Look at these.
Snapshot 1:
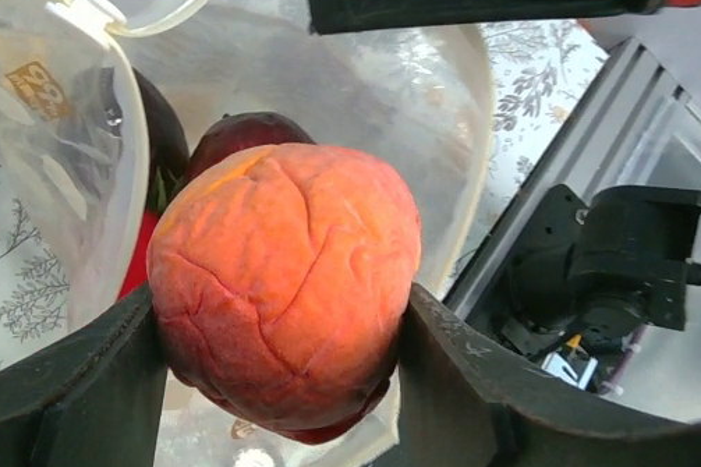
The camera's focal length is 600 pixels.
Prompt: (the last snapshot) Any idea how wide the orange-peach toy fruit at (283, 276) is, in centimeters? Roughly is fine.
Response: 5 cm.

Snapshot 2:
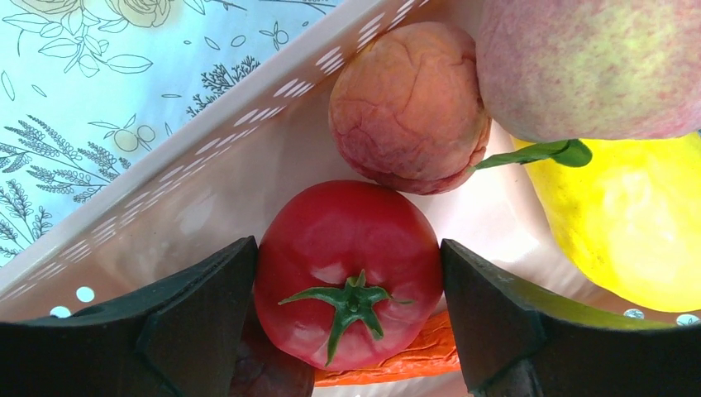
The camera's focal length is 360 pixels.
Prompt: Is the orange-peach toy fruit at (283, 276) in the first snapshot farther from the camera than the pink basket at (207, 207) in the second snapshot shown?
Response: Nope.

